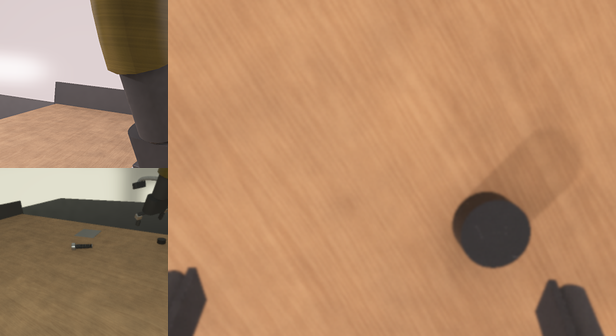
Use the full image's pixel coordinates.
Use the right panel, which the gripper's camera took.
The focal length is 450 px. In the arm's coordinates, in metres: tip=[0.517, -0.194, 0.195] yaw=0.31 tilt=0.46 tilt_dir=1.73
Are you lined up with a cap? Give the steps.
Cap: pixel (491, 230)
Where the gripper would land: (359, 199)
Gap right in the image: about 0.061 m
Gap up in the image: about -0.009 m
Image right, in the arm's axes = (cos(yaw), sin(yaw)) = (cos(0.31), sin(0.31)) = (0.952, 0.305)
Image up, in the arm's axes = (-sin(yaw), cos(yaw)) = (-0.305, 0.952)
Move = gap right * image right + gap up * image up = 0.061 * (0.952, 0.305) + (-0.009) * (-0.305, 0.952) = (0.061, 0.010) m
New position = tip + move = (0.517, -0.194) + (0.061, 0.010) = (0.578, -0.184) m
Distance to move = sqrt(0.061^2 + 0.010^2) = 0.062 m
Lined up (within 0.02 m)? 0.062 >= 0.02, so no
